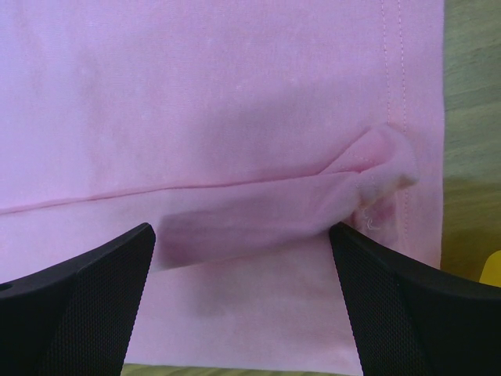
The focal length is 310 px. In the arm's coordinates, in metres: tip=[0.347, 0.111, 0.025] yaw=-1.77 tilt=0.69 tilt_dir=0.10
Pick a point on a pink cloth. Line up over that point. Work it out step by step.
Pink cloth: pixel (243, 127)
Where the gripper would land: (243, 225)
Gap right in the image ≈ -0.001 m
Gap up in the image ≈ 0.048 m
Image right, in the arm's axes = (cos(yaw), sin(yaw)) = (cos(-1.77), sin(-1.77)) = (-0.198, -0.980)
Image up, in the arm's axes = (-sin(yaw), cos(yaw)) = (0.980, -0.198)
Move = gap right × image right + gap up × image up = -0.001 × (-0.198, -0.980) + 0.048 × (0.980, -0.198) = (0.047, -0.009) m
New position = tip + move = (0.347, 0.111) + (0.047, -0.009) = (0.394, 0.102) m
Distance to move = √(0.047² + (-0.009)²) = 0.048 m
Lined up before moving (within 0.02 m)? 0.048 ≥ 0.02, so no
